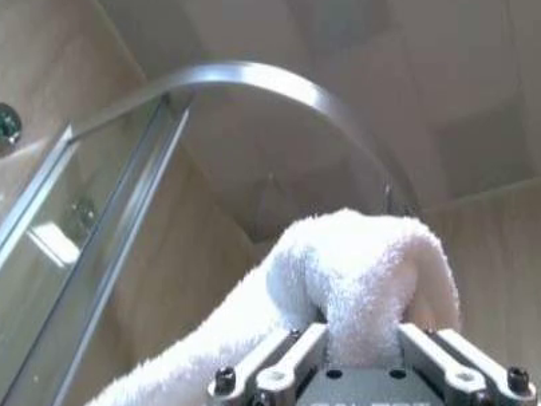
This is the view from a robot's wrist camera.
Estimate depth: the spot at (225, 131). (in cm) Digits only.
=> 131.7
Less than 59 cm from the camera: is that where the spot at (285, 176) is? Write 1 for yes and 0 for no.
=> 0
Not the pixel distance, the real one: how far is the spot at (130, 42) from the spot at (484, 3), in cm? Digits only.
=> 100.7
